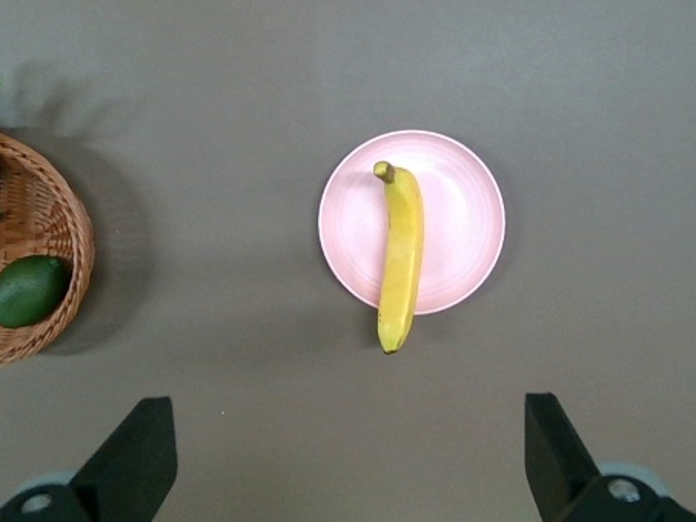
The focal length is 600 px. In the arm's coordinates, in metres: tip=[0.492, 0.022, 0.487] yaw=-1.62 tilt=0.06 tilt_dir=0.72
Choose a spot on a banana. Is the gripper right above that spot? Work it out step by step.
Banana: pixel (404, 201)
Going straight down, the gripper lands at: (392, 218)
Gap right in the image ≈ 0.011 m
Gap up in the image ≈ 0.017 m
Image right, in the arm's axes = (cos(yaw), sin(yaw)) = (cos(-1.62), sin(-1.62)) = (-0.049, -0.999)
Image up, in the arm's axes = (-sin(yaw), cos(yaw)) = (0.999, -0.049)
Move = gap right * image right + gap up * image up = 0.011 * (-0.049, -0.999) + 0.017 * (0.999, -0.049) = (0.016, -0.012) m
Goal = tip + move = (0.492, 0.022) + (0.016, -0.012) = (0.508, 0.010) m
Distance to move = sqrt(0.016^2 + (-0.012)^2) = 0.02000 m
Lined up (within 0.02 m)? 0.02000 >= 0.02, so no
